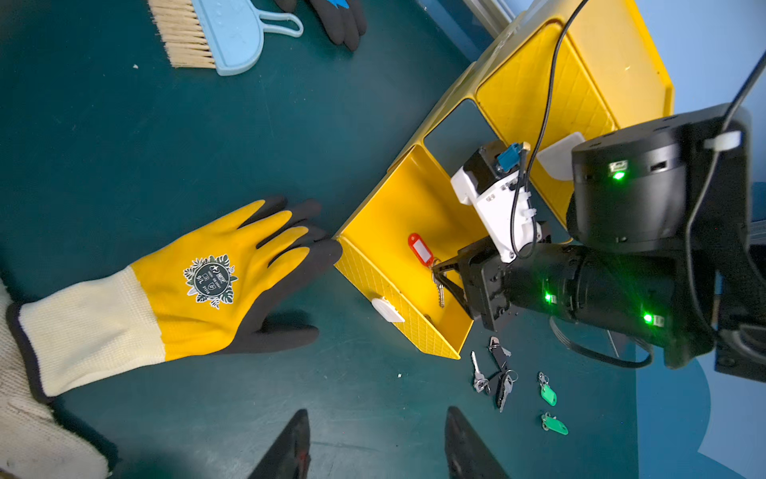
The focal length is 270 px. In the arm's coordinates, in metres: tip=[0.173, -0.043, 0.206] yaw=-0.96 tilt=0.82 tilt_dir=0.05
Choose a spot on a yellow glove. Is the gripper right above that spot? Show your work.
Yellow glove: at (190, 301)
Spot straight below the gripper: (283, 349)
Offset right in the picture ≈ -0.075 m
Offset up in the picture ≈ 0.039 m
Picture right, in the arm's axes = (cos(yaw), sin(yaw)) = (cos(-0.96), sin(-0.96)) = (0.574, -0.819)
Picture up, in the arm's axes = (-sin(yaw), cos(yaw)) = (0.819, 0.574)
Move = offset right · picture right + offset up · picture up = -0.075 · (0.574, -0.819) + 0.039 · (0.819, 0.574) = (-0.011, 0.084) m
Goal = tip + move = (0.173, -0.043) + (-0.011, 0.084) = (0.162, 0.041) m
Distance to move = √((-0.011)² + 0.084²) = 0.085 m
Lined up (within 0.02 m)? 0.085 ≥ 0.02, so no
